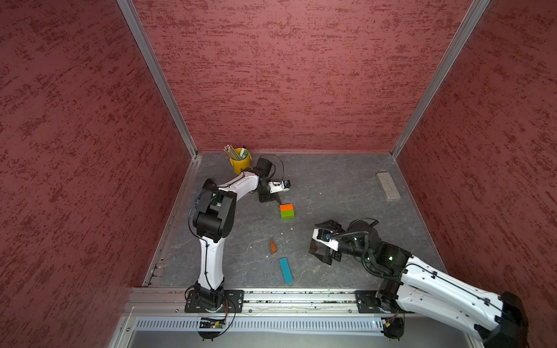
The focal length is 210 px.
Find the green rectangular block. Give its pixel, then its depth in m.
(285, 215), 0.943 m
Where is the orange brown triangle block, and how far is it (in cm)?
(274, 248), 85.3 cm
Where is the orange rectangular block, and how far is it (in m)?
(285, 206), 0.977 m
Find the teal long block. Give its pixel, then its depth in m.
(284, 263), 0.834 m
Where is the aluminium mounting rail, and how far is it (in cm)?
(255, 302), 76.6 cm
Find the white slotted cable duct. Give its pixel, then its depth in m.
(191, 323), 0.716 m
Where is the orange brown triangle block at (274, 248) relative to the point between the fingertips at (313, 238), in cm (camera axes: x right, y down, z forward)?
-14.3, 7.8, 11.4
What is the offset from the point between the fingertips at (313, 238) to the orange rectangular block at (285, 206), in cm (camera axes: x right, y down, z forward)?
-9.7, -7.2, 23.8
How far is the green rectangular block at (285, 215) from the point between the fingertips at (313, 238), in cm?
23.0
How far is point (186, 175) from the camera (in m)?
1.186
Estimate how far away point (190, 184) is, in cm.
112.2
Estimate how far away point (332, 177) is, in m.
1.128
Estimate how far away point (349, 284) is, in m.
0.796
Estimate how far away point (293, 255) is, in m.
0.865
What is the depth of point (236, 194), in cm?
57.4
